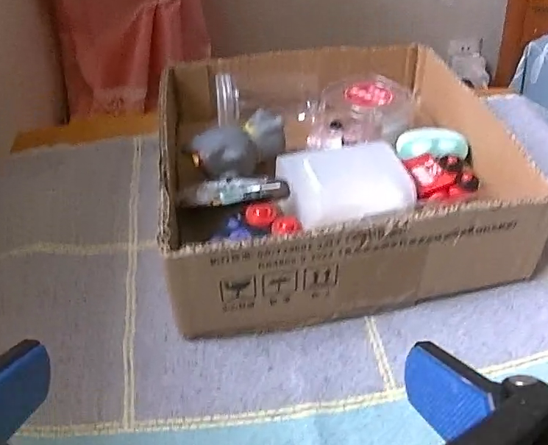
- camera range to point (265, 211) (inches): 14.1
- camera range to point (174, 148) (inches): 17.5
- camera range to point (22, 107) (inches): 26.8
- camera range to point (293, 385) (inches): 12.2
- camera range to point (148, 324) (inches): 13.5
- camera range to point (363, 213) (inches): 14.0
